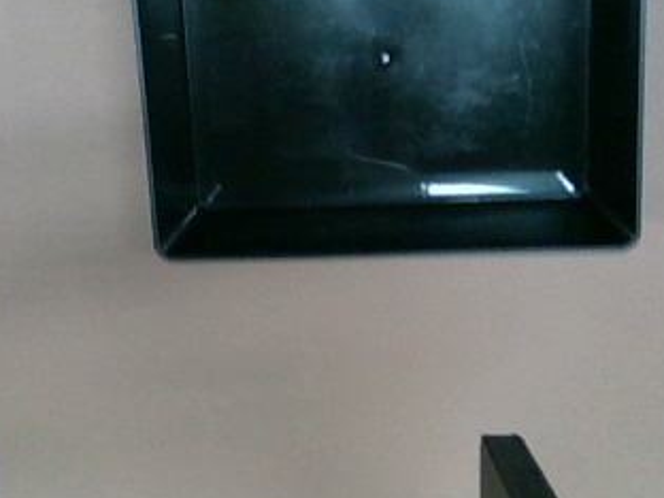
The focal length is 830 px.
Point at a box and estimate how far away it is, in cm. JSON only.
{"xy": [392, 92], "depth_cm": 63.0}
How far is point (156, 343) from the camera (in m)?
0.693
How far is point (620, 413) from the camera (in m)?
0.662
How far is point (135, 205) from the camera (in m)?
0.671
